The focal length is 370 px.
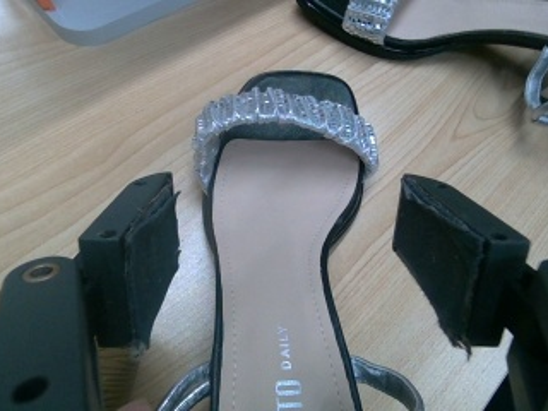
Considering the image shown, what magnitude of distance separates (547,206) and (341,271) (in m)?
0.14

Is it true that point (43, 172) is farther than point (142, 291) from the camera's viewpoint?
Yes

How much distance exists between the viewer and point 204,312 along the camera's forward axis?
0.18 m

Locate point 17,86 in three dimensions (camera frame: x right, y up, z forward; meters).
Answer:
(-0.156, 0.073, 0.220)

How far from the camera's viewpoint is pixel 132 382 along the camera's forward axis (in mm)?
161

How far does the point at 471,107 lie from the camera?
10.46 inches

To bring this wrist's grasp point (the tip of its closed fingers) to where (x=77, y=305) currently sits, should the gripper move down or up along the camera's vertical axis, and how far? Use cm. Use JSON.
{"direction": "down", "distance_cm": 2.2}

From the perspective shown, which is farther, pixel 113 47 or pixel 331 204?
pixel 113 47

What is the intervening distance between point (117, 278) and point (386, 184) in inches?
7.24

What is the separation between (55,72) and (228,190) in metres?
0.14

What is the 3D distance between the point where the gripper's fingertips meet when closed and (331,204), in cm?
8.9

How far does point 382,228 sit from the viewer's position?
212mm

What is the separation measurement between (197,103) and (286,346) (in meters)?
0.16

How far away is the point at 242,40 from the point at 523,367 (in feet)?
0.83

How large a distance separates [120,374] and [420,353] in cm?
14.0

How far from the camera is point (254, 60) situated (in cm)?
25.6

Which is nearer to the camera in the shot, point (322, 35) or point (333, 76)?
point (333, 76)

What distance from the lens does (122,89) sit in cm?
23.0

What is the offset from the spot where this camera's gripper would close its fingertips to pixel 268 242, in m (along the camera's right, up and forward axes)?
(-0.004, -0.022, 0.064)

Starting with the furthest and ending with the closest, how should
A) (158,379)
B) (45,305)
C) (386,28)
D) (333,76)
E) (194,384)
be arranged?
(386,28)
(333,76)
(158,379)
(194,384)
(45,305)

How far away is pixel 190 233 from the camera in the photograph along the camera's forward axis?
0.20 meters

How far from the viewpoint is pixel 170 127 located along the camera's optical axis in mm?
222

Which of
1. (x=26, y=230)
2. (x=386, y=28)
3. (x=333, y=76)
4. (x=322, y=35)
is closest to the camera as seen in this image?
(x=26, y=230)

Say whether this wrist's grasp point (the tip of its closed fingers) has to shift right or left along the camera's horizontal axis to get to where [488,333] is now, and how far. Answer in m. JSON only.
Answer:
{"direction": "right", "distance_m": 0.044}

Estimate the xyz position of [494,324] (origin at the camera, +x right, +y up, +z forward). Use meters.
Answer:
(0.046, -0.025, 0.079)

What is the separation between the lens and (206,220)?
18.6 centimetres

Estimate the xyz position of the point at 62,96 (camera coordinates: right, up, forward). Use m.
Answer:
(-0.129, 0.066, 0.222)
